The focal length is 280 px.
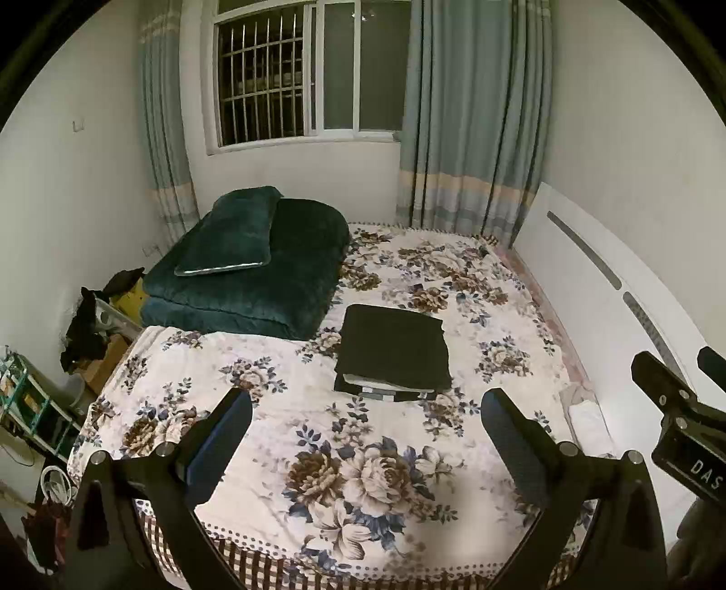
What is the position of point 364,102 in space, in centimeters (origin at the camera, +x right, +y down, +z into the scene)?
(-0.6, -123.9, 131.9)

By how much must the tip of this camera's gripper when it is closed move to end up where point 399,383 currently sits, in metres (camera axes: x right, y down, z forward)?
(0.088, 0.159, 0.558)

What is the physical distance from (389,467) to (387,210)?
147.8 cm

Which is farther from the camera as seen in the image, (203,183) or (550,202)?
(203,183)

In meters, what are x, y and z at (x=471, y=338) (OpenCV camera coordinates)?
(0.366, 0.103, 0.893)

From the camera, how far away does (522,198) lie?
1.38 meters

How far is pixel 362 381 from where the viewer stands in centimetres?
70.7

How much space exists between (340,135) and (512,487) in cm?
186.8

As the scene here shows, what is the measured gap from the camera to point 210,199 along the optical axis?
66.50 inches

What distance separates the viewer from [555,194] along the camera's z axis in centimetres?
110.7

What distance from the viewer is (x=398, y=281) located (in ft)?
3.64

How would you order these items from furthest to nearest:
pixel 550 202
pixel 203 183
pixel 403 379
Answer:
pixel 203 183
pixel 550 202
pixel 403 379

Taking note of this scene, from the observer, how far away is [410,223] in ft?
5.26

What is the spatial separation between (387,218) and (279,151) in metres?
0.83

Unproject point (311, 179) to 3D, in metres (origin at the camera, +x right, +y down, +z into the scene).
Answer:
(-0.343, -0.817, 1.590)

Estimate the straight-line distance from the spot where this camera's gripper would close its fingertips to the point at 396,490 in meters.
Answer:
0.57

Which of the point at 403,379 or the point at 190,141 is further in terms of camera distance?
the point at 190,141

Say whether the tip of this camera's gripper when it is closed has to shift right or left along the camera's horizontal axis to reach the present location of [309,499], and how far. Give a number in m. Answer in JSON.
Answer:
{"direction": "left", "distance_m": 0.127}

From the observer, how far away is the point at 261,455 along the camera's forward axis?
58.3 cm

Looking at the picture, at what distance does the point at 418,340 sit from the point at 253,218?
819mm

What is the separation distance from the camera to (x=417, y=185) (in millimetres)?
1443

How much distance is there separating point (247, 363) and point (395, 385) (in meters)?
0.47

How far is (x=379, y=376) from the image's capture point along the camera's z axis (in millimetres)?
695

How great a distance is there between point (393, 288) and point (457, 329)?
301 millimetres

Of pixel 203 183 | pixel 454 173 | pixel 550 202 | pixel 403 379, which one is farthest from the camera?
pixel 203 183

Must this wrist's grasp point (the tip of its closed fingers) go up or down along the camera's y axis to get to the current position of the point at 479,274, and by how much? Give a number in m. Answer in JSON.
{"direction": "up", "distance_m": 0.189}

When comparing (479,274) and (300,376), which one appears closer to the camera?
(300,376)
